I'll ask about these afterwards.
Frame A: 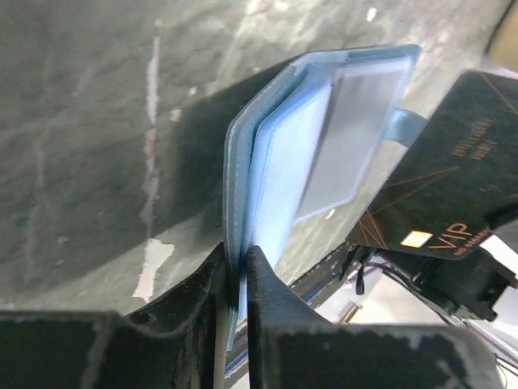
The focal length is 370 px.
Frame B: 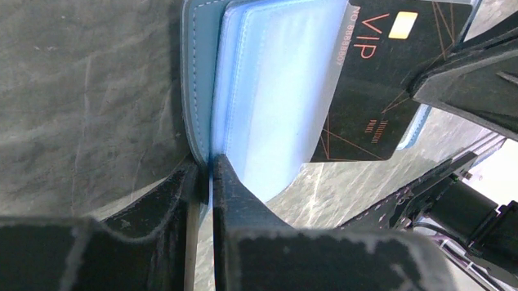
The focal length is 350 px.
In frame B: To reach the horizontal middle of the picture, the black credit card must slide left.
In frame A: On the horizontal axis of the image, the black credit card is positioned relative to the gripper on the right.
